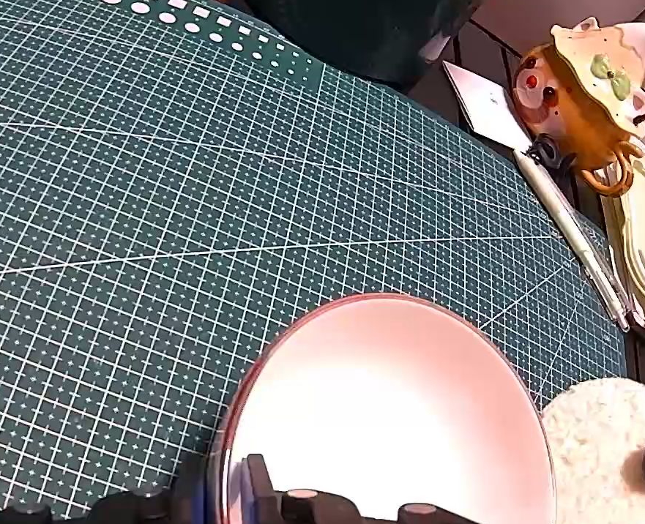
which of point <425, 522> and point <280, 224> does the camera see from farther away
point <280, 224>
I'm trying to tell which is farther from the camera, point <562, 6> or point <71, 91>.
point <562, 6>
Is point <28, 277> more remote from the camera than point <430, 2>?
no
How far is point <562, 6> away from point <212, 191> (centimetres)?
approximately 176 cm
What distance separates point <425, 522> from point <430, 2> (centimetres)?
approximately 29 cm
